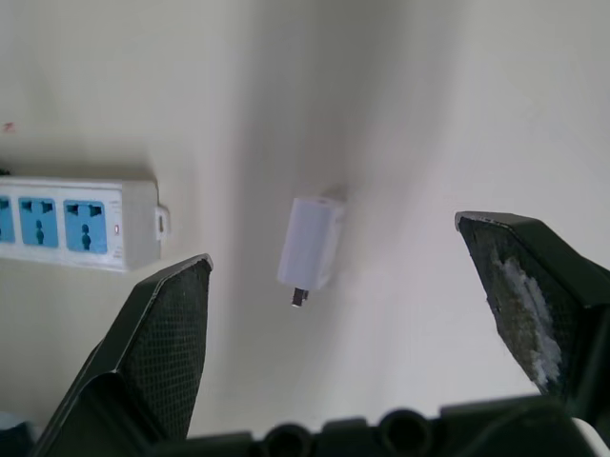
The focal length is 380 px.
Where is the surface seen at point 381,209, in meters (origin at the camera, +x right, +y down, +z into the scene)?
(0.047, -0.010, 0.217)

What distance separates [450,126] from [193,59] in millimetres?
163

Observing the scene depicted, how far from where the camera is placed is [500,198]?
199mm

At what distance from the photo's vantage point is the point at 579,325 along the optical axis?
60mm

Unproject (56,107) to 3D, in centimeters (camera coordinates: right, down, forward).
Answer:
(-17.4, -8.7, 26.5)

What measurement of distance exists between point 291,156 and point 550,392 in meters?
0.185

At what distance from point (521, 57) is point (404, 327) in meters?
0.157

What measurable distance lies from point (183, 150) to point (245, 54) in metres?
0.073

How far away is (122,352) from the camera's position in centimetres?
6.3

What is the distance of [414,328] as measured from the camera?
0.221m

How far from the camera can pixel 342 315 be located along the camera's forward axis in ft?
0.759

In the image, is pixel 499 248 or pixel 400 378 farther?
pixel 400 378

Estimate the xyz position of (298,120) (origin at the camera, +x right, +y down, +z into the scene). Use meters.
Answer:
(-0.001, -0.065, 0.225)

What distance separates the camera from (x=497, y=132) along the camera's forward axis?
0.195 metres

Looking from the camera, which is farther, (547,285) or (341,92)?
(341,92)

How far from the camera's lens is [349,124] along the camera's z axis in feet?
0.711

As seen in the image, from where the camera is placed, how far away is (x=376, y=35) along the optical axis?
8.13 inches

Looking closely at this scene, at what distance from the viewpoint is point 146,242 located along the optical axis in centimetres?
26.2

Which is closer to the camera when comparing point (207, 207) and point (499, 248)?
point (499, 248)

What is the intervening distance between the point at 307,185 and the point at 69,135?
0.177 meters

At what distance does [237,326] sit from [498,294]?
19.6cm
